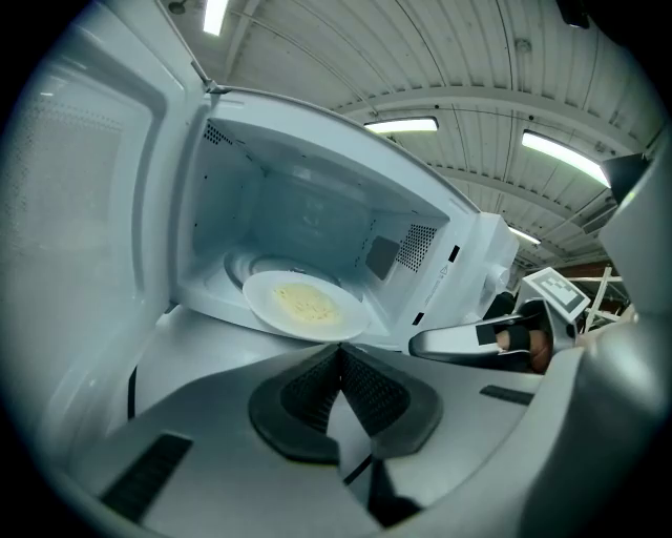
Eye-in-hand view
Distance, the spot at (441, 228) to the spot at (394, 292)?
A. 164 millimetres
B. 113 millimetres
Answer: B
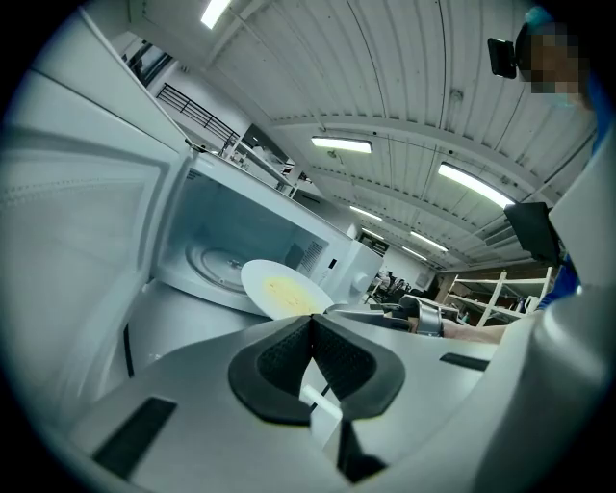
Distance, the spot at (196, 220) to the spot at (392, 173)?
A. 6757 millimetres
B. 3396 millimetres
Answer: B
